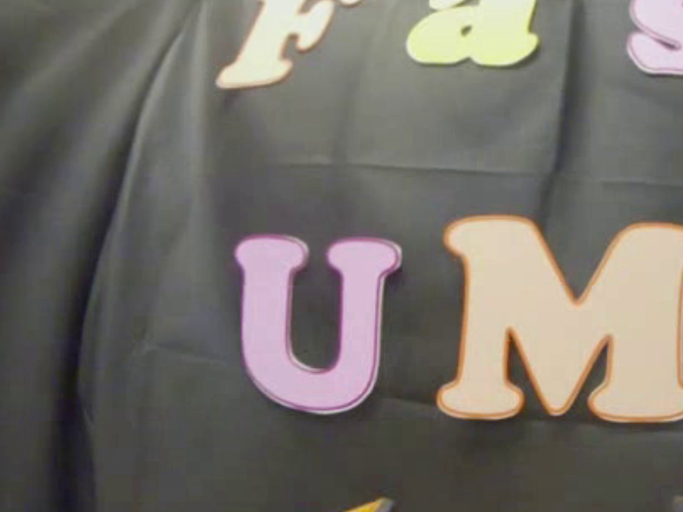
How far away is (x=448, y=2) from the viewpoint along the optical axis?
86.3 centimetres

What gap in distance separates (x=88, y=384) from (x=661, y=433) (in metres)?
0.972

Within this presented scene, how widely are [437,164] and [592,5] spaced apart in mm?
404

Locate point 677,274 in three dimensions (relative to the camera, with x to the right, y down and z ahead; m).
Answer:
(0.421, 0.023, 0.610)

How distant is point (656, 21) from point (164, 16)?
1053mm

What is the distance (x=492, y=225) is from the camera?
73.0 cm

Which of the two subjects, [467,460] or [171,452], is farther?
[171,452]

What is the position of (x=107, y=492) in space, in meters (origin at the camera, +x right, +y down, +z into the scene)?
(-0.491, 0.468, 0.893)

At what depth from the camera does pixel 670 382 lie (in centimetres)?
58.7

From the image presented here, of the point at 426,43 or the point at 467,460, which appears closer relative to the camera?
the point at 467,460

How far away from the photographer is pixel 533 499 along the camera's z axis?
64.1 centimetres

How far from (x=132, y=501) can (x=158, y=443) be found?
0.150 metres

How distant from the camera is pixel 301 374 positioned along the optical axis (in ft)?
2.665

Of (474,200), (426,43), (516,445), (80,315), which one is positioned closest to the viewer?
(516,445)

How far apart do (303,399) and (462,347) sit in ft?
0.853

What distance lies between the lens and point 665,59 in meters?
0.684

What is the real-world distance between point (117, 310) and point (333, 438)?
493mm

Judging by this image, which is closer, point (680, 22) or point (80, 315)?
point (680, 22)

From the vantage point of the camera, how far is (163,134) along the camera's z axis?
3.450 ft

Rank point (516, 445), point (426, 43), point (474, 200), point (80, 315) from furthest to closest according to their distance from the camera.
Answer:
1. point (80, 315)
2. point (426, 43)
3. point (474, 200)
4. point (516, 445)

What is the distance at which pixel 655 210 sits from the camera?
0.642m

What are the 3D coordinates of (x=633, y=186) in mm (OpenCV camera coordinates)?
(382, -114, 662)

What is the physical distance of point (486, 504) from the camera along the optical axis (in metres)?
0.667
